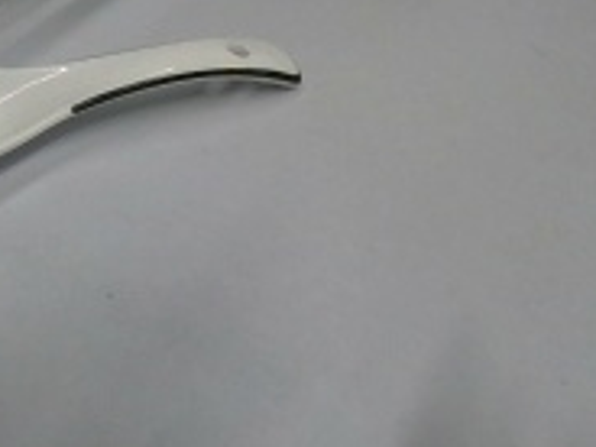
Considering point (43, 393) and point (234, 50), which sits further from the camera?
point (234, 50)

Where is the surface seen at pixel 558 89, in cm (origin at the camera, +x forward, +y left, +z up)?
(23.0, -8.0, 4.1)

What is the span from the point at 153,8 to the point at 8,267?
0.358 ft

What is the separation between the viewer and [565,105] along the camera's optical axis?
0.225m

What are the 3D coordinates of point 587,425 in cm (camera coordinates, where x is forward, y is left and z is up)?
(15.0, -6.0, -4.3)

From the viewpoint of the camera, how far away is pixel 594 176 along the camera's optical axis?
20.4cm

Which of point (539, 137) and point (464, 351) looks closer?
point (464, 351)

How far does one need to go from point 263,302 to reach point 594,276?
0.083 m

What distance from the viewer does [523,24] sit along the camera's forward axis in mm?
253

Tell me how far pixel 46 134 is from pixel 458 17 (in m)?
0.145

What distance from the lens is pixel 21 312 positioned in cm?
14.4

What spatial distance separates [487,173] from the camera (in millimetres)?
198

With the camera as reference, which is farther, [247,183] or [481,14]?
[481,14]

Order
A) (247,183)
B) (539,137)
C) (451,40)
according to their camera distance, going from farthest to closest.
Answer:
(451,40) → (539,137) → (247,183)

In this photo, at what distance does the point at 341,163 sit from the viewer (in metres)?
0.191

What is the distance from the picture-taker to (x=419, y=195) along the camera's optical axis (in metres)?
0.188

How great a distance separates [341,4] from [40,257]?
14.0 cm

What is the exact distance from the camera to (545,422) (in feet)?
0.487

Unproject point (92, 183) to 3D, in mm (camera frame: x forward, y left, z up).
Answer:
(172, 51, 10)

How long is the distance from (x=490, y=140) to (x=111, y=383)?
128mm

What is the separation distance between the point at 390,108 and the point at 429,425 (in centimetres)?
10.0

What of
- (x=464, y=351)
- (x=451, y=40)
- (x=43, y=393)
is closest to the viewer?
(x=43, y=393)

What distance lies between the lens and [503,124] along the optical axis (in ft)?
0.700
